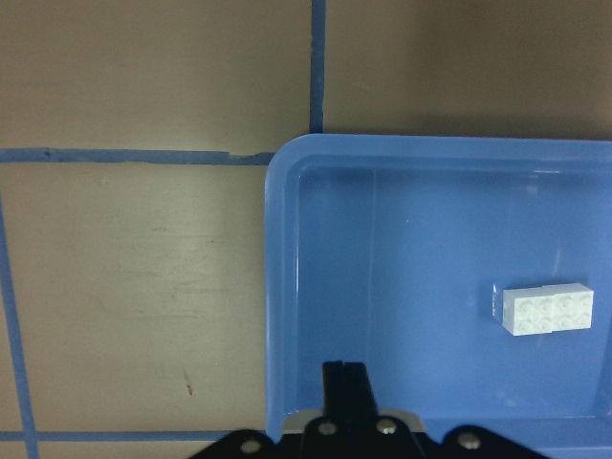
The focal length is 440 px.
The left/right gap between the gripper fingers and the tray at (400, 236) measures 58 mm right.
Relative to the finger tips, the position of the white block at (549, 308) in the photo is higher.
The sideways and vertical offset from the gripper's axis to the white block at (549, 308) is 175 mm right and 24 mm down.
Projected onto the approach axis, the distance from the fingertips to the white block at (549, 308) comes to 187 mm.
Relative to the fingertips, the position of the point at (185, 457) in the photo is lower.
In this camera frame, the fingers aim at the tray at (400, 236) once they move up.
